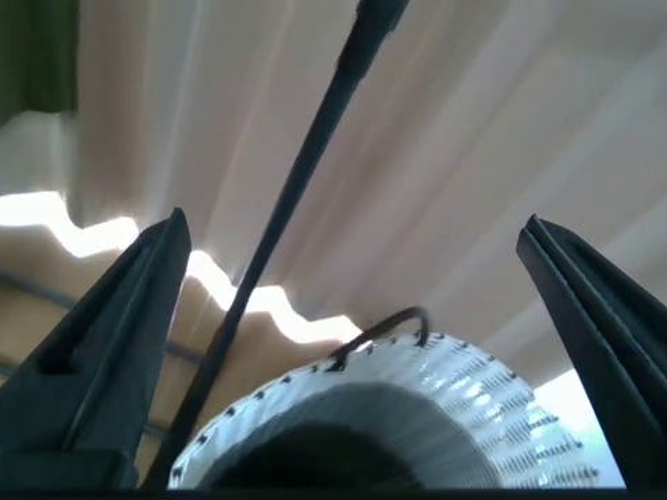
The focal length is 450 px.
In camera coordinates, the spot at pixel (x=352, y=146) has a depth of 724 mm.
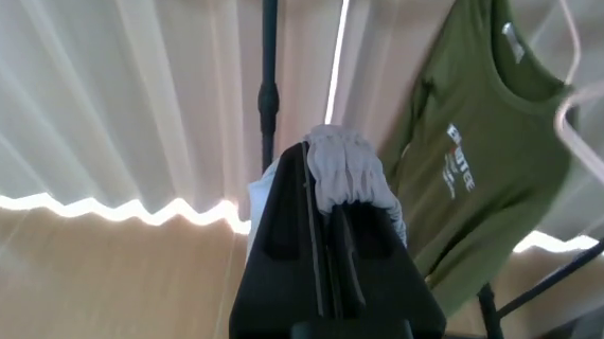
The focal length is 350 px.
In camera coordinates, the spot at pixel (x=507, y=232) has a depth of 383 mm.
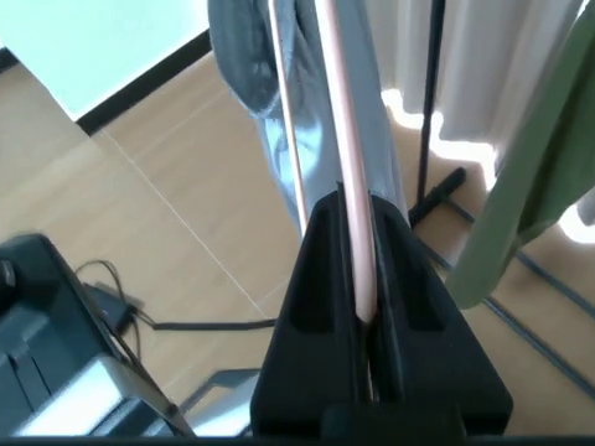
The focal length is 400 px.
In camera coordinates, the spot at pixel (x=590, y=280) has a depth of 886 mm.
